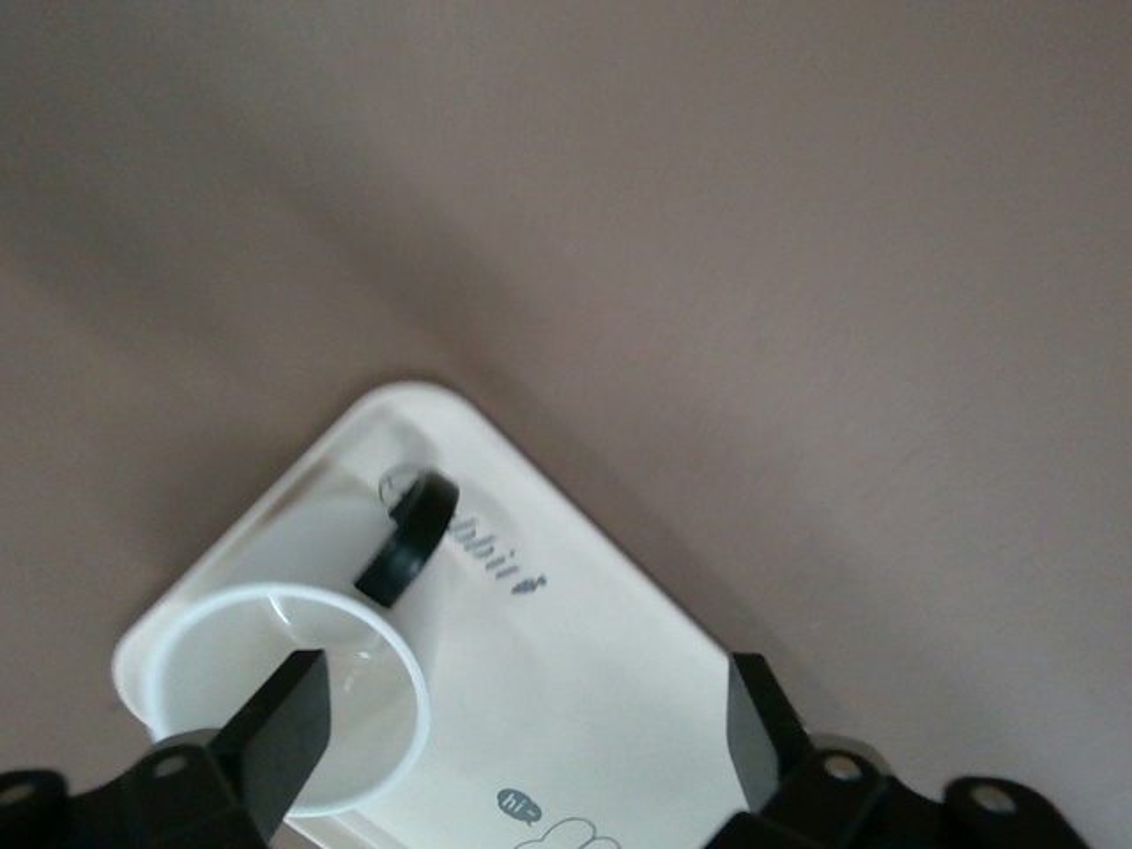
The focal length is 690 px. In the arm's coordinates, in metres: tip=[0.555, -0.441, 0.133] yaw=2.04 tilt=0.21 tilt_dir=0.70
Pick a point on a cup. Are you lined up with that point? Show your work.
Cup: pixel (374, 708)
Where the gripper would land: (531, 486)
Offset right in the image ≈ -0.067 m
Offset up in the image ≈ -0.078 m
Image right, in the arm's axes = (cos(yaw), sin(yaw)) = (cos(2.04), sin(2.04)) = (-0.452, 0.892)
Image up, in the arm's axes = (-sin(yaw), cos(yaw)) = (-0.892, -0.452)
Move = offset right * image right + offset up * image up = -0.067 * (-0.452, 0.892) + (-0.078) * (-0.892, -0.452) = (0.100, -0.025) m
Goal = tip + move = (0.555, -0.441) + (0.100, -0.025) = (0.655, -0.466) m
Length of the move = sqrt(0.100^2 + (-0.025)^2) = 0.103 m
Lined up (within 0.02 m)? 0.103 >= 0.02, so no
